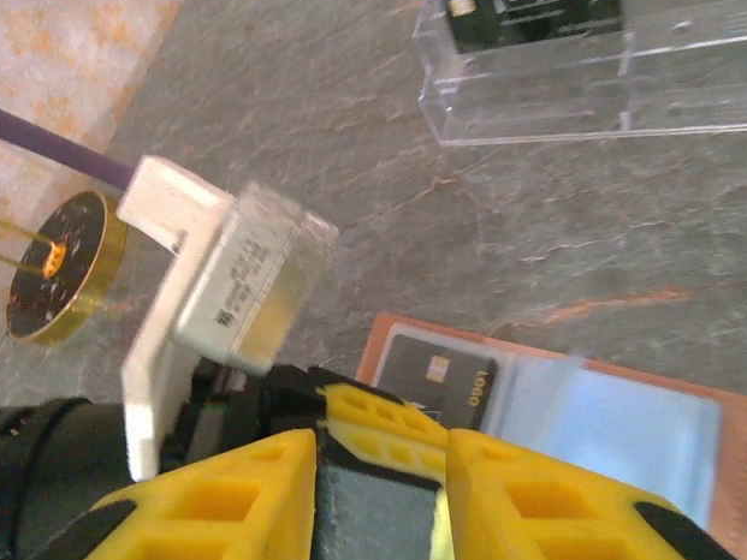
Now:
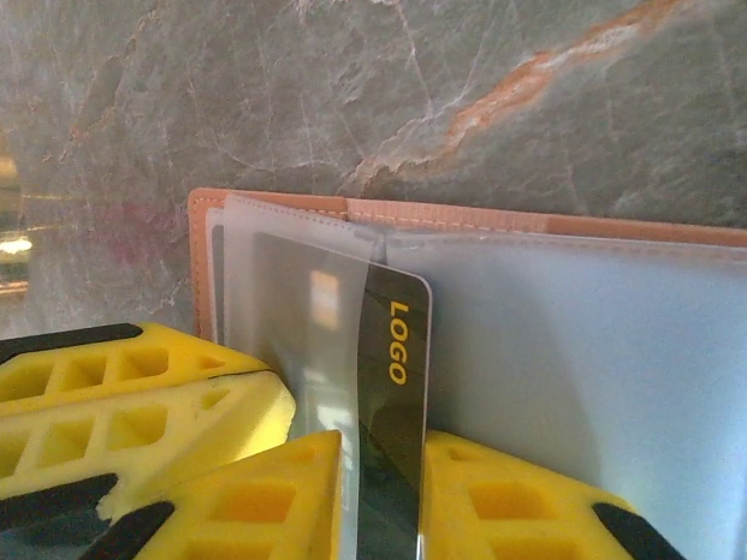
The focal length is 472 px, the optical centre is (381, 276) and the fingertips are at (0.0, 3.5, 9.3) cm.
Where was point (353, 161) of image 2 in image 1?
[491, 317]
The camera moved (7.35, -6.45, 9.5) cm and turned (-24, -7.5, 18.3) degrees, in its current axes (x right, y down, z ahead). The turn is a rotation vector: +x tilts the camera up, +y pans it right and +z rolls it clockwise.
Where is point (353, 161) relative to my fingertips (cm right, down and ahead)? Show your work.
Match in image 1: (491, 317)
Lens distortion: small
Corrected for the turn = (491, 317) rotated by (24, 7.5, -18.3) degrees = (543, 60)
Disparity in x = 543 - 353 = 190 px
Pixels from centre = 543 - 381 = 162 px
Depth = (focal length * move right - pixels from centre * move ahead) / disparity = (472 * 7.35 - 162 * 9.5) / 190 = (3469.2 - 1539) / 190 = 1930.2 / 190 = 10.2 cm
Right of the camera = (x - centre x) * depth / focal length = (353 - 381) * 10.2 / 472 = -0.6 cm
Down from the camera = (y - centre y) * depth / focal length = (161 - 276) * 10.2 / 472 = -2.5 cm
Offset = (right, down, depth) - fingertips = (-0.6, -2.5, 10.2) - (0.0, 3.5, 9.3) = (-0.6, -6.0, 0.9) cm
Would closing now pinch that exact spot? no
